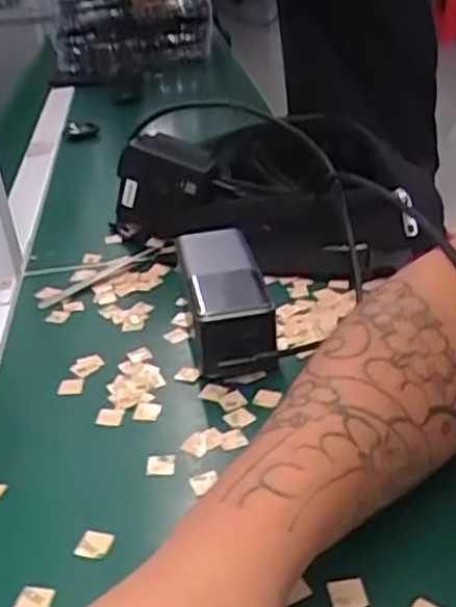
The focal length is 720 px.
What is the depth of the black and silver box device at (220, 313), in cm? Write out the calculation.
Edges: (218, 230), (241, 376)
Real span ~ 10.5 cm
Span in pixels = sqrt((241 - 218)**2 + (376 - 230)**2) = 148 px
Depth = focal length * real span / span in pixels = 720 * 10.5 / 148 = 51.1 cm
